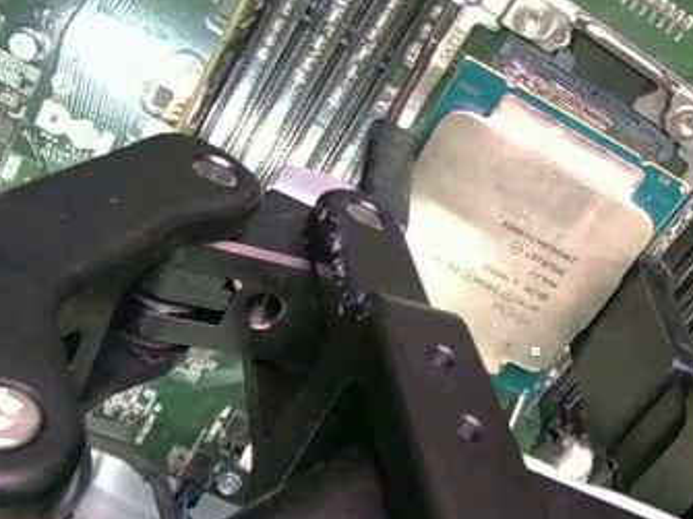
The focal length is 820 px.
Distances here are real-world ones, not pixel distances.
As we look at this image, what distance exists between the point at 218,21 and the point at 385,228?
0.358 ft

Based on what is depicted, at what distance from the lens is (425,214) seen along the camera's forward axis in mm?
139

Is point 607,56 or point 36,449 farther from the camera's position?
point 607,56

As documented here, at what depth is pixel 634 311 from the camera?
5.33 inches

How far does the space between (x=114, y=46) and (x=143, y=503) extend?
163mm

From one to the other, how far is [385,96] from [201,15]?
4.7cm

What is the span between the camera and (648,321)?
0.426ft

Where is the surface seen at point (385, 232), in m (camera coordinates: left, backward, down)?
(-0.006, -0.111, -0.004)

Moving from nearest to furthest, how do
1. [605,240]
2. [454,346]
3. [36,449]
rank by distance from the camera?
[36,449] < [454,346] < [605,240]

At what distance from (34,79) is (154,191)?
0.437 ft

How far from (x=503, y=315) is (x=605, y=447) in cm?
3.0

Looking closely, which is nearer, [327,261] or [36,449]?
[36,449]

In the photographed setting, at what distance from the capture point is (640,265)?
0.139m

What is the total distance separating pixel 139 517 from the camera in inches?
11.71

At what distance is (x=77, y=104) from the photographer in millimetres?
215

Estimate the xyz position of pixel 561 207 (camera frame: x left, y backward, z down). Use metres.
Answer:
(-0.036, -0.135, -0.009)

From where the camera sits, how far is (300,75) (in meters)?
0.203

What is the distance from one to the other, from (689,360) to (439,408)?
0.205ft

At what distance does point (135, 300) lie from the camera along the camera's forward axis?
0.332ft

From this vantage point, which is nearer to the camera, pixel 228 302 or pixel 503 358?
pixel 228 302

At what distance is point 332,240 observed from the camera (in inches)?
4.14

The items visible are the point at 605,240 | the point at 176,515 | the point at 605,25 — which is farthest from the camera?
the point at 176,515

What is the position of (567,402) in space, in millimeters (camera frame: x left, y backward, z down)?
(-65, -235, 42)
